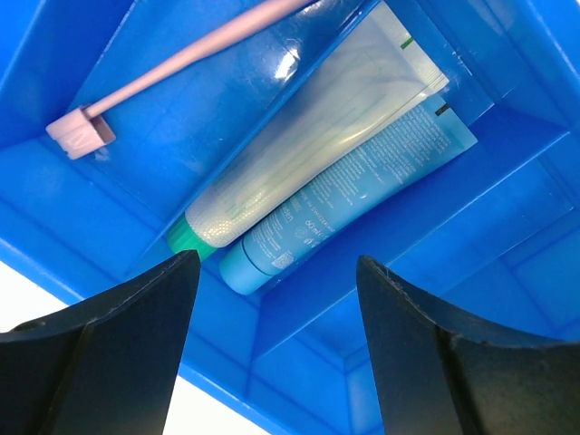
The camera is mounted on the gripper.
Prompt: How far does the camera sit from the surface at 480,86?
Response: 0.174 m

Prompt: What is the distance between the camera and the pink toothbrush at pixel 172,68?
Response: 0.172 m

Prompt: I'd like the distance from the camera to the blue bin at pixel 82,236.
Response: 0.169 m

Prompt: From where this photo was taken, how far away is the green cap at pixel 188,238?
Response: 0.192 m

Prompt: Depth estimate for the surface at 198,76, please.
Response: 0.182 m

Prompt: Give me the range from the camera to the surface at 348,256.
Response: 0.191 m

